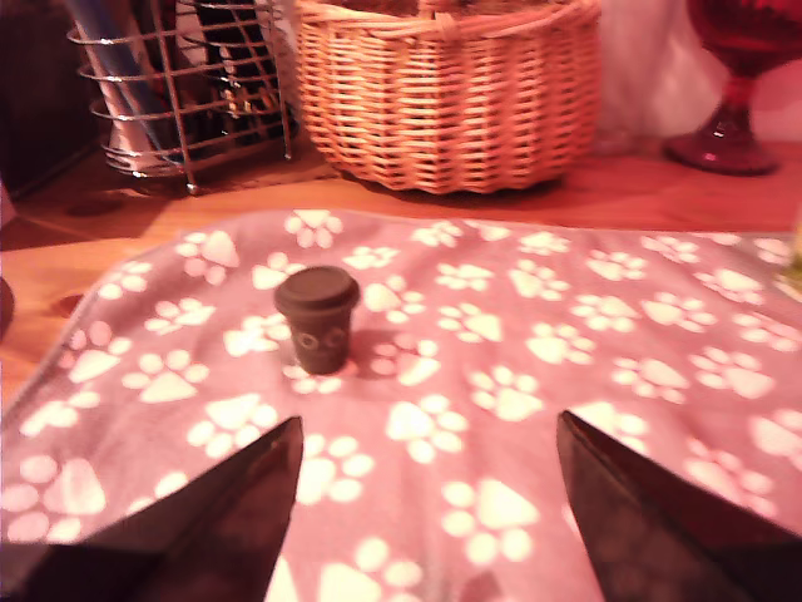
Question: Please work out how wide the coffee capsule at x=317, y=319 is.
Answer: Roughly 2.9 cm.

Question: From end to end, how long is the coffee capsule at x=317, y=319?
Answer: Roughly 4.5 cm.

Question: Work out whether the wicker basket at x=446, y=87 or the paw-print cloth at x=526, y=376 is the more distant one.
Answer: The wicker basket.

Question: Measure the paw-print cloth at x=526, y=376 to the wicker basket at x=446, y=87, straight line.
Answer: Roughly 19.3 cm.

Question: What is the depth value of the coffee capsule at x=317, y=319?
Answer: Roughly 22.7 cm.

